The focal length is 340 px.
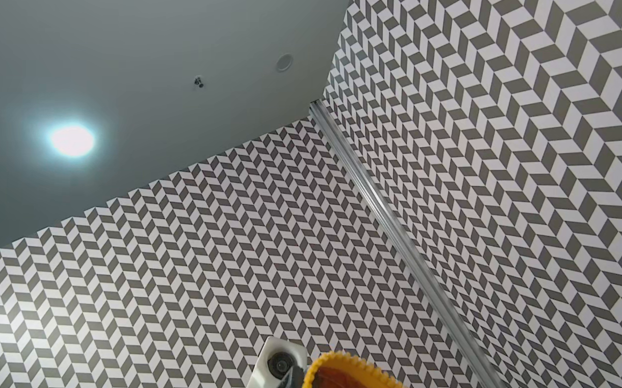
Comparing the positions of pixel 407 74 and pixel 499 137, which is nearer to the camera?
pixel 499 137

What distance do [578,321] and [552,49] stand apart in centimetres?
40.3

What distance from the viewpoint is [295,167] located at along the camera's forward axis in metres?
0.86

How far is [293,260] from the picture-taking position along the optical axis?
765 mm

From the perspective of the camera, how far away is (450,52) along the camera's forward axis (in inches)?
22.28

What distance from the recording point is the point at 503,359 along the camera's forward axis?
2.369 ft

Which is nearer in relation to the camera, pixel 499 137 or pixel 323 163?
pixel 499 137

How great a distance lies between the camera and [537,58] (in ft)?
1.53

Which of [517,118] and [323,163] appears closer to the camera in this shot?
[517,118]

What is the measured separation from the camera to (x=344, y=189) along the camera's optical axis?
0.87 m

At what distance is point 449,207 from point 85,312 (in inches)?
30.08

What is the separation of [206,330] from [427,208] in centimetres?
53.8

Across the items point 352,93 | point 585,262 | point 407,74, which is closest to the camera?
point 585,262

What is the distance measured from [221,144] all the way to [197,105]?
0.13m

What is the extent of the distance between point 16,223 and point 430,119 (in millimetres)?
893

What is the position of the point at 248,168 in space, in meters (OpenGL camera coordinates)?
(-0.152, 0.052, -0.828)

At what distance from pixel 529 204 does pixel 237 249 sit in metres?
0.56

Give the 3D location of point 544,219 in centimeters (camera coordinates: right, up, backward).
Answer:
(35.9, -4.1, -53.6)

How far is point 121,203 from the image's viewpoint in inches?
28.33

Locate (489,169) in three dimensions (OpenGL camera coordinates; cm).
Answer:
(29.5, 3.4, -58.6)

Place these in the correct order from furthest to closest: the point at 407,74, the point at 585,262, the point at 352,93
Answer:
1. the point at 352,93
2. the point at 407,74
3. the point at 585,262

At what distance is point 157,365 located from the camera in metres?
0.61

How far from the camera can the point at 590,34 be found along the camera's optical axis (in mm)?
414
